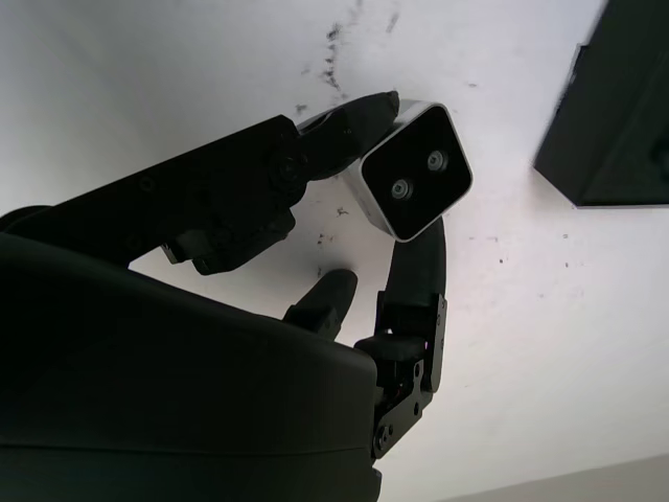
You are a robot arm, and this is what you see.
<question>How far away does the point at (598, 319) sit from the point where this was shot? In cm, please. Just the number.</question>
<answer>29.5</answer>
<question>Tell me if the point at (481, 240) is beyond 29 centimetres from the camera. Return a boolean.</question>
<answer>false</answer>
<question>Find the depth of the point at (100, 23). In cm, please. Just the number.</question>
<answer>14.2</answer>
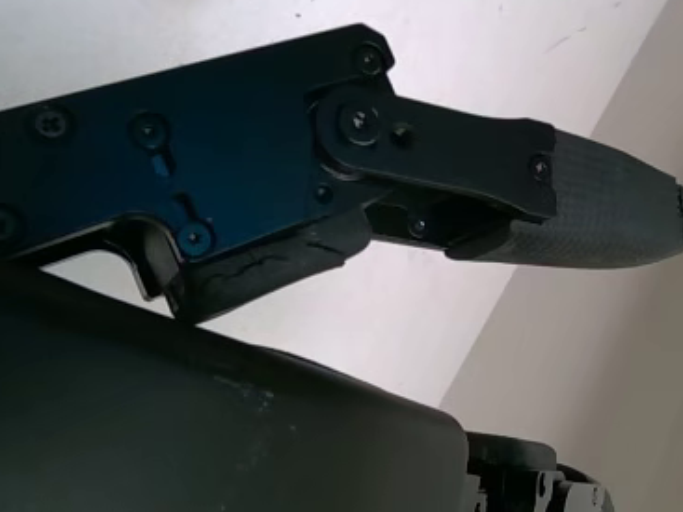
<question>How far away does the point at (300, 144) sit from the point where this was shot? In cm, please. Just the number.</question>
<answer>8.7</answer>
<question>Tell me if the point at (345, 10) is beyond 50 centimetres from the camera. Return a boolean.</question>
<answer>false</answer>
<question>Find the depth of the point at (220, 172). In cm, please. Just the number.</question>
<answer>8.3</answer>
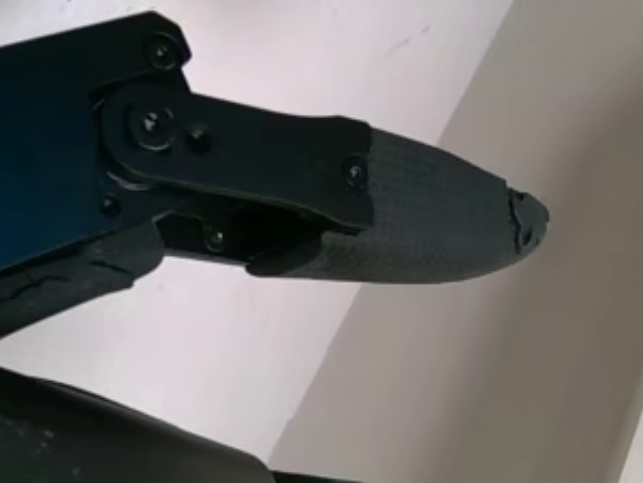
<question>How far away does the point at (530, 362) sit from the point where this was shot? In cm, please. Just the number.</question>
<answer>78.6</answer>
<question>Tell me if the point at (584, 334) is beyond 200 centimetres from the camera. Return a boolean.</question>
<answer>false</answer>
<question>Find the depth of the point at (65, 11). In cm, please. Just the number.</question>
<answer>26.7</answer>
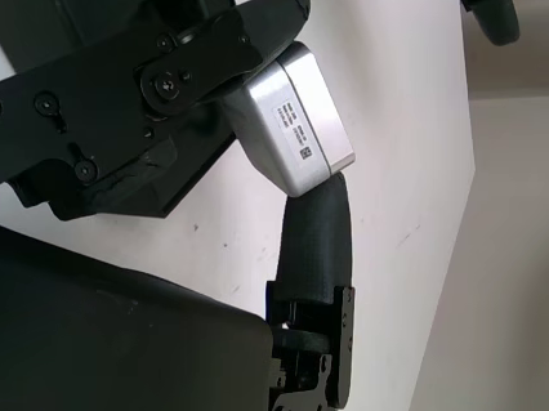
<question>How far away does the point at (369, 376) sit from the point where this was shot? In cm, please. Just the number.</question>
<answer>49.3</answer>
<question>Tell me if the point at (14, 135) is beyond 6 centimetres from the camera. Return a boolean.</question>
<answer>true</answer>
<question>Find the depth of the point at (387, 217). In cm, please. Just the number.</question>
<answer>52.1</answer>
